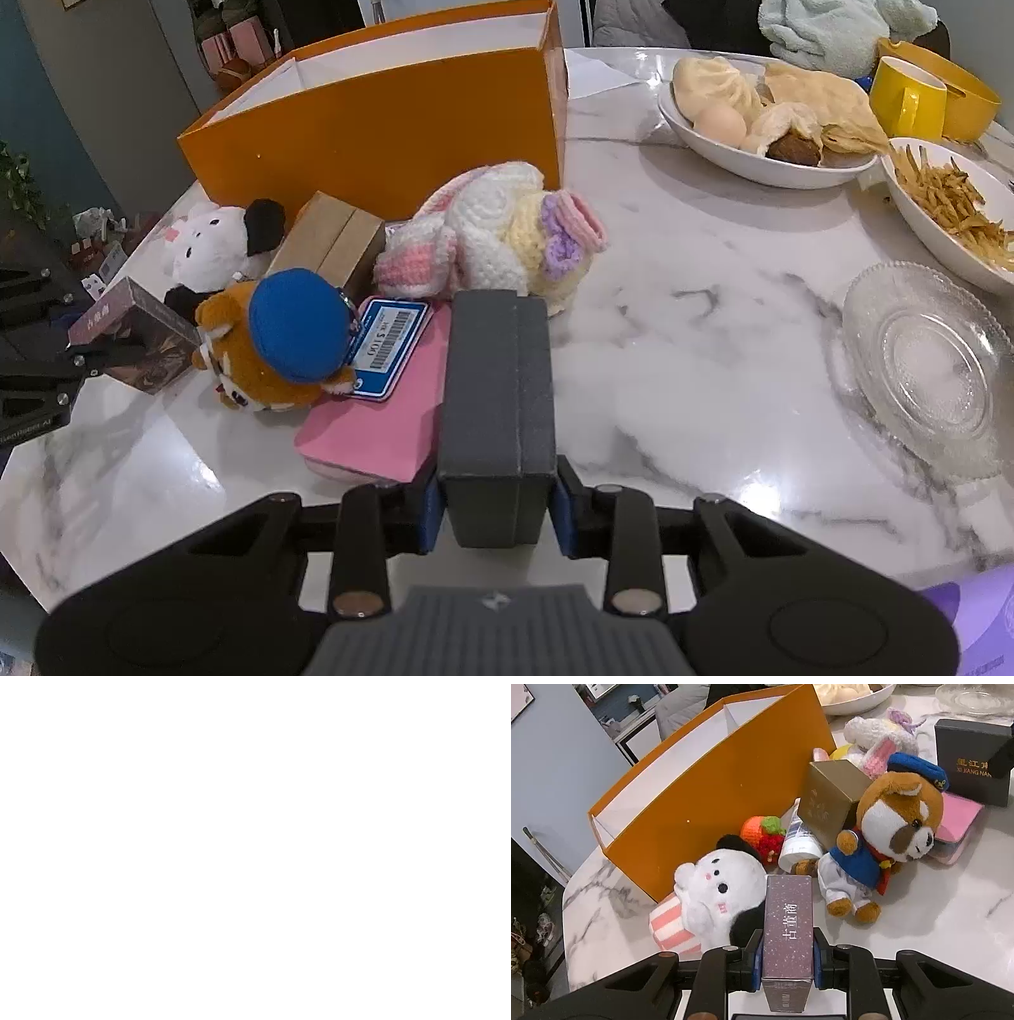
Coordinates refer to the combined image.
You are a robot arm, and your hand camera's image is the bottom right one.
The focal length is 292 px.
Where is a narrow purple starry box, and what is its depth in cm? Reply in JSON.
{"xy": [790, 929], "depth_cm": 11.6}
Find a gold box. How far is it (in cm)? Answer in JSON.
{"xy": [832, 799], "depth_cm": 19.3}
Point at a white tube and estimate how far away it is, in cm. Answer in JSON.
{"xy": [799, 846], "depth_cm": 22.7}
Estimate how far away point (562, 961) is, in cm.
170.1
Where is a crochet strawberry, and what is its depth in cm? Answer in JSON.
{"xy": [764, 834], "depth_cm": 25.6}
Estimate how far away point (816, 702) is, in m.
0.30
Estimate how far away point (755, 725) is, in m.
0.27
